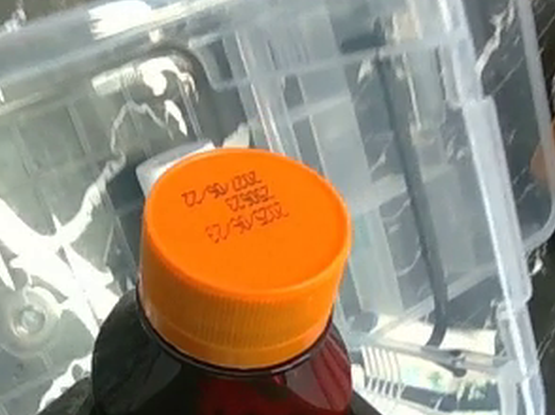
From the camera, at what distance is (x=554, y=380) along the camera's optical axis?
1.413ft

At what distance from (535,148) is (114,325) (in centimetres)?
30.5

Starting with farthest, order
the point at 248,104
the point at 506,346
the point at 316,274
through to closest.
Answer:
the point at 248,104 > the point at 506,346 > the point at 316,274

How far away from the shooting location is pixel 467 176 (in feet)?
0.673

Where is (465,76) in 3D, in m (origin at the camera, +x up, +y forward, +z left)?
(0.033, 0.198, -0.047)

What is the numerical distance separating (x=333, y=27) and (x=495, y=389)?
118 millimetres

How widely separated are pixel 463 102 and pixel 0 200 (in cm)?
15.2

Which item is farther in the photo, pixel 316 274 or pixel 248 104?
pixel 248 104

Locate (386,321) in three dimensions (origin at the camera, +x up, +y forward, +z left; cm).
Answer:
(-5.3, 34.1, -5.0)

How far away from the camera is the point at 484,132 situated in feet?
0.665

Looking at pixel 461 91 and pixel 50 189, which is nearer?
pixel 461 91

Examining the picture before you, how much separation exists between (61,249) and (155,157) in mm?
50

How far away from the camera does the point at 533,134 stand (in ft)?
1.246

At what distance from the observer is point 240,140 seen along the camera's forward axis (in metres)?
0.303

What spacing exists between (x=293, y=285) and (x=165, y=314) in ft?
0.065

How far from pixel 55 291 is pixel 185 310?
0.577ft

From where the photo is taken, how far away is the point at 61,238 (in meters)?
0.261

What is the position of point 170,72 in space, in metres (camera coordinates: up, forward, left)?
(0.050, 0.285, 0.040)

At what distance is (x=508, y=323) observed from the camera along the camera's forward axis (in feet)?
0.710

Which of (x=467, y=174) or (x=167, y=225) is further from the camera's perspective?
(x=467, y=174)

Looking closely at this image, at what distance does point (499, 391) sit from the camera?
0.745ft

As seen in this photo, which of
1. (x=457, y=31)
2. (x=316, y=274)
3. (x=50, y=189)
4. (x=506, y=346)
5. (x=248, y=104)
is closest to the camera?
(x=316, y=274)

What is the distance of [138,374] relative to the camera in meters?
0.111
